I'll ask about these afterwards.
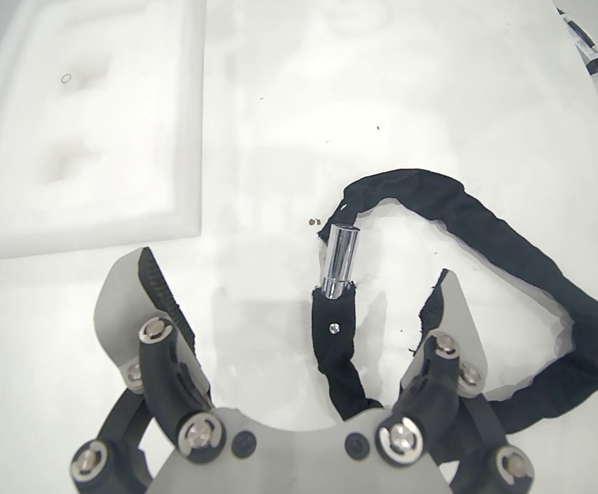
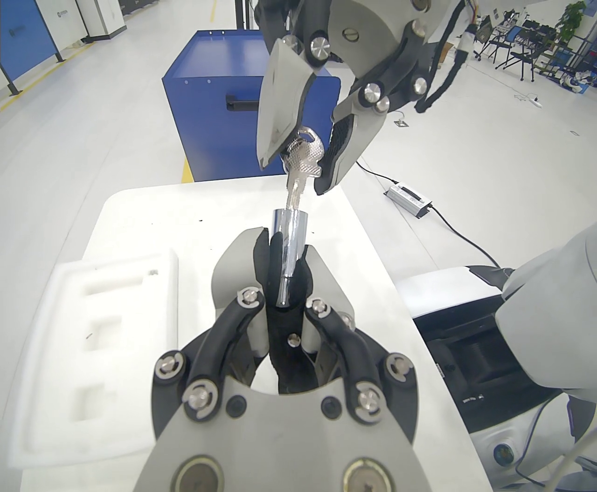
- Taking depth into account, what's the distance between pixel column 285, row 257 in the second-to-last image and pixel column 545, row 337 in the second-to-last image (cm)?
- About 20.2 cm
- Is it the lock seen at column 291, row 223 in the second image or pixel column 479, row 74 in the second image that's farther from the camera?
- Pixel column 479, row 74 in the second image
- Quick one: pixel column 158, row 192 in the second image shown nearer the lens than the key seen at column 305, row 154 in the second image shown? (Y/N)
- N
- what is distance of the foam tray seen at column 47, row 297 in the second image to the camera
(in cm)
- About 33.4 cm
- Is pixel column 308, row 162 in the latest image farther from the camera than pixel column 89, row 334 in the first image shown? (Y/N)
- N
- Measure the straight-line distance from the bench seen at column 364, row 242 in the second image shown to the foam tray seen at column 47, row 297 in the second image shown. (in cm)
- About 58.6 cm
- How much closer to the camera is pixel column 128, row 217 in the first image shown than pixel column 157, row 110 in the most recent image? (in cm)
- 193.3 cm
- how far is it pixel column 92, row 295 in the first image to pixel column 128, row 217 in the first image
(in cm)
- About 8.2 cm
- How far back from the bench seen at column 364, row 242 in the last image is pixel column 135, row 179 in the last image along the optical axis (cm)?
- About 100.2 cm
